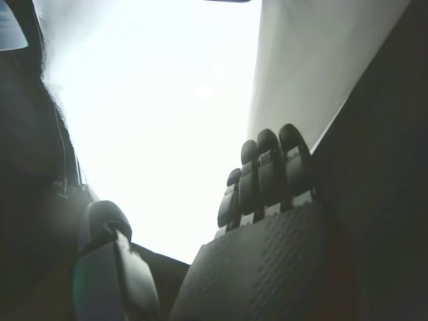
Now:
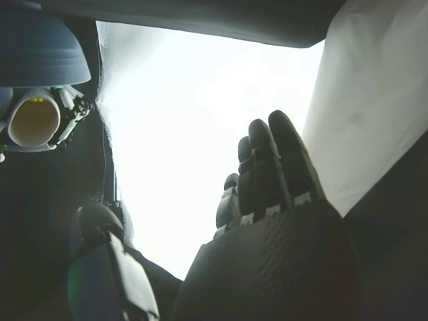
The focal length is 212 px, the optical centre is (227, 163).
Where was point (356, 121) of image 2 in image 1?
[297, 73]
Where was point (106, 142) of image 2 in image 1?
[61, 124]
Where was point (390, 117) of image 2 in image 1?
[326, 67]
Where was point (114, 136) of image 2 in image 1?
[68, 116]
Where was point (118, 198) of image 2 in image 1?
[84, 182]
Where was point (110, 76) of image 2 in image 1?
[53, 51]
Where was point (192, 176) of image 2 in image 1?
[156, 149]
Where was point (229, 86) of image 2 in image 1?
[179, 50]
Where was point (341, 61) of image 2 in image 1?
[278, 15]
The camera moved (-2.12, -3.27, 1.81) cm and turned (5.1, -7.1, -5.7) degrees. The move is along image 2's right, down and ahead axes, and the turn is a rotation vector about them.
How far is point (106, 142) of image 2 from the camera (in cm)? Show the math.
Match in image 1: (61, 124)
Lens distortion: too large to triangulate
Estimated depth ≈ 52.7 cm
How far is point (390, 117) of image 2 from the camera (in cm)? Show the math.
Match in image 1: (326, 67)
Lens distortion: too large to triangulate
Estimated depth ≈ 24.5 cm
